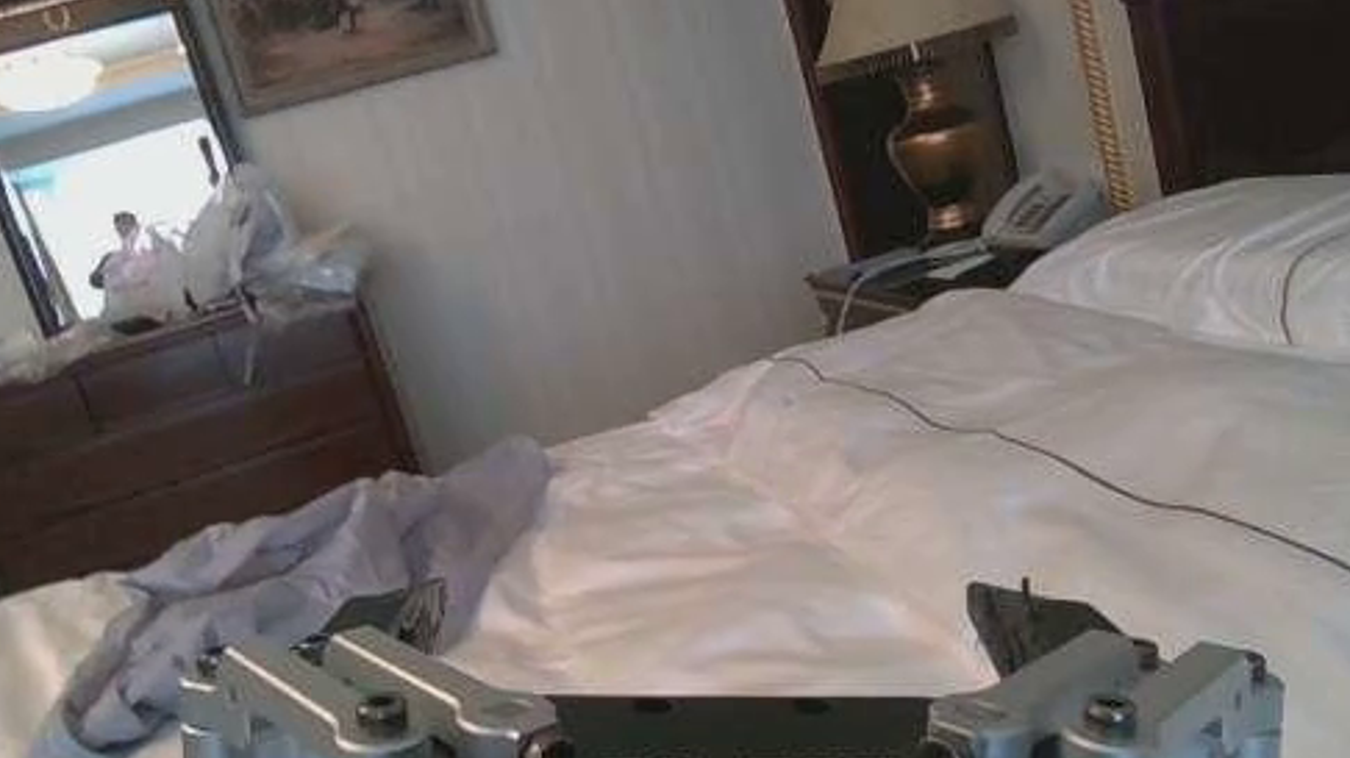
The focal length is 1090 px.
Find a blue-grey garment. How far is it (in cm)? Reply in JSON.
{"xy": [265, 578], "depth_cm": 105.8}
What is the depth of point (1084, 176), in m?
2.186
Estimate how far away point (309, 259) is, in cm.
292.9
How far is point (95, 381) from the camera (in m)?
2.838
